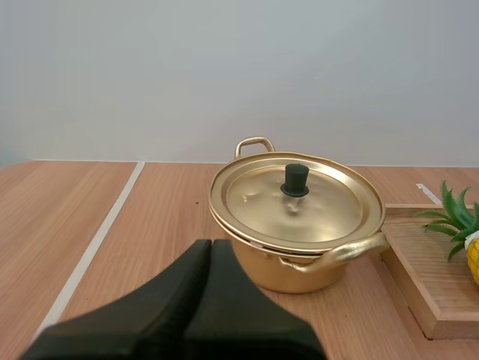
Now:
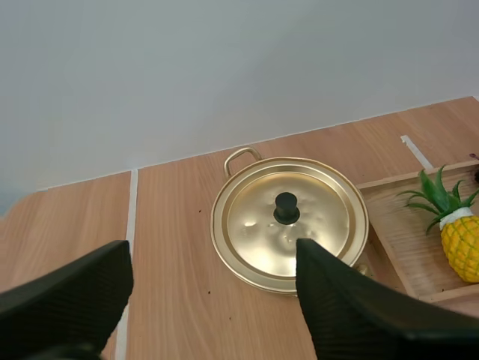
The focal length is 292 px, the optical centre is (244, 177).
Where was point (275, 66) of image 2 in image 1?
[303, 85]
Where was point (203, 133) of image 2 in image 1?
[220, 138]
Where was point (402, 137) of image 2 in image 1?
[418, 184]
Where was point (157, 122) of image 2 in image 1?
[180, 114]
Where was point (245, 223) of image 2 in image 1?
[247, 192]
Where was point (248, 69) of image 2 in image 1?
[277, 81]
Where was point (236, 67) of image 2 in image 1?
[268, 76]
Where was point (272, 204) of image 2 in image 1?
[281, 181]
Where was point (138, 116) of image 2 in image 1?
[164, 102]
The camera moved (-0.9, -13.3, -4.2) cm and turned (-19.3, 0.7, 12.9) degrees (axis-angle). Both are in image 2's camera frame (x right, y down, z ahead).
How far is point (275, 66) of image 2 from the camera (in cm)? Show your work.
Match in image 1: (303, 85)
Lens distortion: small
With the camera's turn undone = (303, 85) rotated by (19.3, -0.7, -12.9) degrees = (272, -54)
Disparity in y = -54 - 66 = -120 px
Pixels from centre = -54 - 177 = -231 px
Depth = (focal length * move down - pixels from centre * move ahead) / disparity = (292 * (-13.3) - (-231) * (-4.2)) / (-120) = (-3883.6 - 970.2) / (-120) = -4853.8 / (-120) = 40.4 cm
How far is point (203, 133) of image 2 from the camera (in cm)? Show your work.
Match in image 1: (220, 138)
Lens distortion: small
With the camera's turn undone = (220, 138) rotated by (19.3, -0.7, -12.9) degrees = (193, 38)
Disparity in y = 38 - 133 = -95 px
Pixels from centre = 38 - 177 = -139 px
Depth = (focal length * move down - pixels from centre * move ahead) / disparity = (292 * (-13.3) - (-139) * (-4.2)) / (-95) = (-3883.6 - 583.8) / (-95) = -4467.4 / (-95) = 47.0 cm
